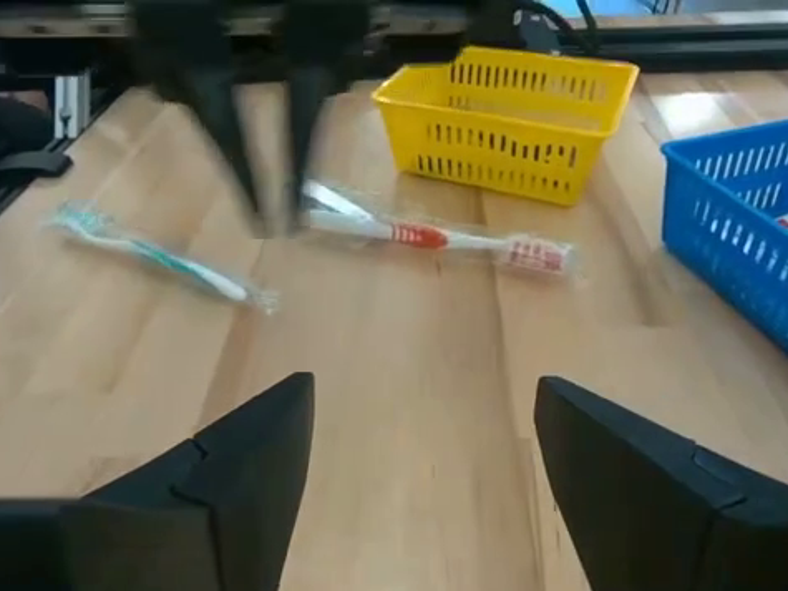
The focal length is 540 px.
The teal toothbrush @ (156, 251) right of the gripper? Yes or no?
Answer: no
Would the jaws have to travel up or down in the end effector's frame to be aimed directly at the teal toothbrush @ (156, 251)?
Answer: down
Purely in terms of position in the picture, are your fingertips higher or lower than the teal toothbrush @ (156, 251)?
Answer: lower
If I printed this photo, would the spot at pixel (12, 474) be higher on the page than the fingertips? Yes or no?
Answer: no
